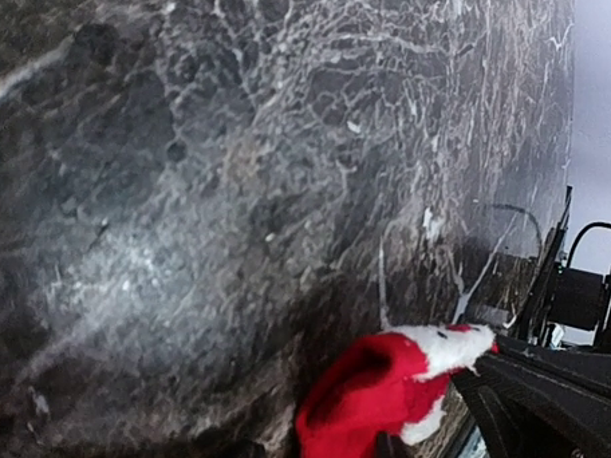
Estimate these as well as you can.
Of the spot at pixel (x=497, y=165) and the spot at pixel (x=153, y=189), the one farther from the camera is the spot at pixel (x=497, y=165).
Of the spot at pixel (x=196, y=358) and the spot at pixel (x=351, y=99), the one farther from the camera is the spot at pixel (x=351, y=99).
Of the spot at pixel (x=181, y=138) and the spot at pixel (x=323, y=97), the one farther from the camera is the spot at pixel (x=323, y=97).
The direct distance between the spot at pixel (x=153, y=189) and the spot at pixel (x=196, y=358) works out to 32 mm.
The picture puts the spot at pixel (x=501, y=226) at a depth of 243 mm.
